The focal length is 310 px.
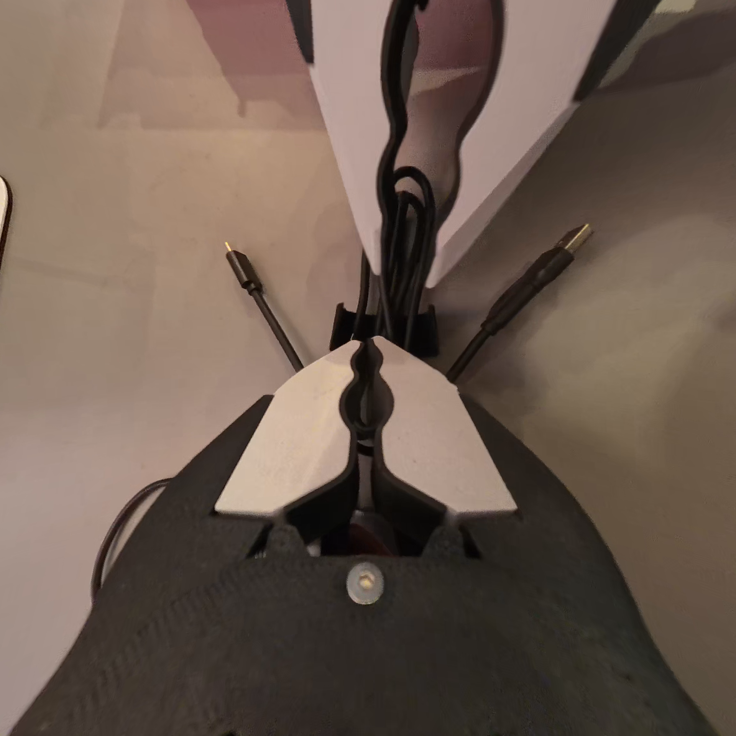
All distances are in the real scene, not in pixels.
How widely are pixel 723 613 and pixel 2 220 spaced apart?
0.432m

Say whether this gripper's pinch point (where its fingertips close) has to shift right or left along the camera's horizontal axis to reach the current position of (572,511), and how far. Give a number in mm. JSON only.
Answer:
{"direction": "right", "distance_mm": 41}

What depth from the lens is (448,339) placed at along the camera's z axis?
0.484 ft

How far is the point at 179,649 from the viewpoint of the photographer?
0.139 feet

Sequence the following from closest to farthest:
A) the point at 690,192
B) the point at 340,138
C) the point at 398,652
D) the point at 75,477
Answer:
the point at 398,652, the point at 340,138, the point at 690,192, the point at 75,477

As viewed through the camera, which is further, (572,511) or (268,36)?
(268,36)

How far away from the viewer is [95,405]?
17.9 centimetres

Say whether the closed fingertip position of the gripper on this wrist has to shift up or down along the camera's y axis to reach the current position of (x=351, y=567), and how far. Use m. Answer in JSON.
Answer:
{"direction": "down", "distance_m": 0.043}

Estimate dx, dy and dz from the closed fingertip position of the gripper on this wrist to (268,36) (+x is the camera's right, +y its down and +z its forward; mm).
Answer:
(-61, -191, 45)

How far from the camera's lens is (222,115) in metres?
0.187

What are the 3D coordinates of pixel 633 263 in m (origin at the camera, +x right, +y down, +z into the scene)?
(0.118, -0.046, 0.137)

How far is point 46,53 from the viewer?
22.2 centimetres

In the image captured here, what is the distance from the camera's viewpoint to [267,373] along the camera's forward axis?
16.2 centimetres

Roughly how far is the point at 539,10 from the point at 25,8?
1.276 ft

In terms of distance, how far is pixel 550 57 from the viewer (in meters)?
0.068

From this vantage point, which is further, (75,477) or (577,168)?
(75,477)

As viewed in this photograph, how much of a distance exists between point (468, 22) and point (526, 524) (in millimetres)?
240

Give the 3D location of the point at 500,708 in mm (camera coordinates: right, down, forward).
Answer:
(16, 42, 38)

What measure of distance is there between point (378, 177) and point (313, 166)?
0.102 metres

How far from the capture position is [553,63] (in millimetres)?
68

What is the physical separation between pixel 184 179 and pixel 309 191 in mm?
82

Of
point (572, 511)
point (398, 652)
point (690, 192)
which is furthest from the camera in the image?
point (690, 192)

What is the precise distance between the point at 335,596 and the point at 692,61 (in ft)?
0.827

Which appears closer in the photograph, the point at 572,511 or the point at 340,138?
the point at 572,511

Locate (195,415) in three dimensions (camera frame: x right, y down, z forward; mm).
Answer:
(-93, 26, 167)

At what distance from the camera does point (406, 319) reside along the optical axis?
0.471 feet

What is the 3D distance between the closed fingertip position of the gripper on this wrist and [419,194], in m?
0.085
